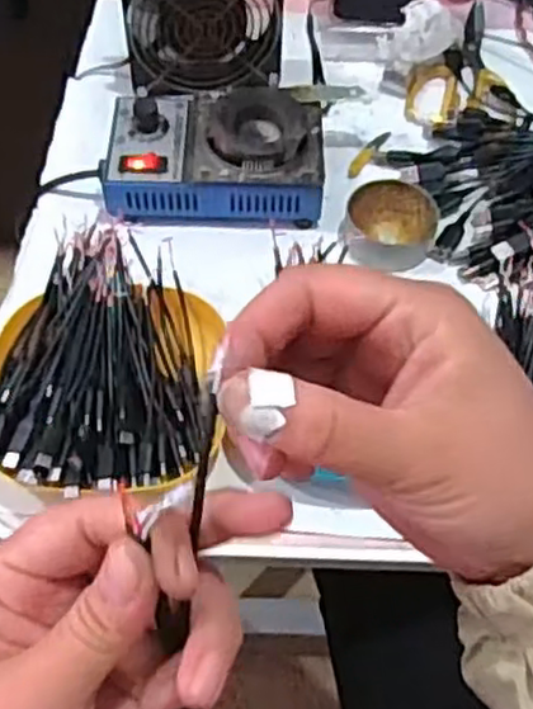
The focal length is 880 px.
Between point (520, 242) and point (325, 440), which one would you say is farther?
point (520, 242)

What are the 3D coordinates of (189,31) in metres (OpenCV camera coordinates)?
(-0.057, -0.243, 0.655)

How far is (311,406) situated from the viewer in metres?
0.24

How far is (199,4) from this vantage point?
2.120 ft

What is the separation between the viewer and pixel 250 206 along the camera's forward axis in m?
0.61

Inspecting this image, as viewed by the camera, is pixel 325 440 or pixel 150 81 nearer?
pixel 325 440

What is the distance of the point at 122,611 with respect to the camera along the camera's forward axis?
0.825 feet

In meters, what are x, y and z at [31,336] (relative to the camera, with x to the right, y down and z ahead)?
(-0.136, -0.011, 0.523)

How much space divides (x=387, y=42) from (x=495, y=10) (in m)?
0.13

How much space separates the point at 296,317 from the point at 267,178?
36.1 cm

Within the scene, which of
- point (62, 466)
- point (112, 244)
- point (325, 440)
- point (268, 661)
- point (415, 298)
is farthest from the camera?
point (268, 661)

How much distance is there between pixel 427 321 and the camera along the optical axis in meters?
0.26

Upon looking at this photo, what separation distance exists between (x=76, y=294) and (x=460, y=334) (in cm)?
32.7

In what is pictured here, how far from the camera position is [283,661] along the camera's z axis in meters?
0.94

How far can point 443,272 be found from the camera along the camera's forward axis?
0.60 m

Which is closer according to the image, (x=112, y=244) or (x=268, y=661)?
(x=112, y=244)

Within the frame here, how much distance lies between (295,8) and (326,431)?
2.029 ft

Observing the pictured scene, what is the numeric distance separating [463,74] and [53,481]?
0.47 m

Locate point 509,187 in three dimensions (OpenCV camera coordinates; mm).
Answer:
(179, -123, 633)

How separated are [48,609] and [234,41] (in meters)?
0.51

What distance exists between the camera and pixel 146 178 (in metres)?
0.60

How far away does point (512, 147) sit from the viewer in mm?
654

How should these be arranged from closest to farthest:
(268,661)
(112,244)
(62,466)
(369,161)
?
(62,466), (112,244), (369,161), (268,661)
